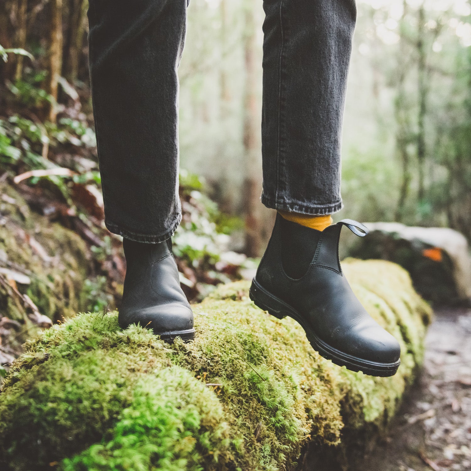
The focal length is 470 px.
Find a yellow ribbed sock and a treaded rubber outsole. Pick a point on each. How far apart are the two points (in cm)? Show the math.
Yellow ribbed sock: at (308, 219), depth ≈ 73.3 cm
Treaded rubber outsole: at (313, 339), depth ≈ 71.8 cm
Gap across the image ≈ 18.5 cm
Depth gap = 73.3 − 71.8 = 1.5 cm
Distance = √(gap across the image² + depth gap²) = √(18.5² + 1.5²) = 18.6 cm
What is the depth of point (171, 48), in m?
0.641
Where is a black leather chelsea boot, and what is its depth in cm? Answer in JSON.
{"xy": [322, 297], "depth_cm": 71.8}
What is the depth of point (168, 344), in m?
0.648
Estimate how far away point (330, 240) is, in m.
0.734
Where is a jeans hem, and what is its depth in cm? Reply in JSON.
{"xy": [303, 207], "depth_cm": 70.0}
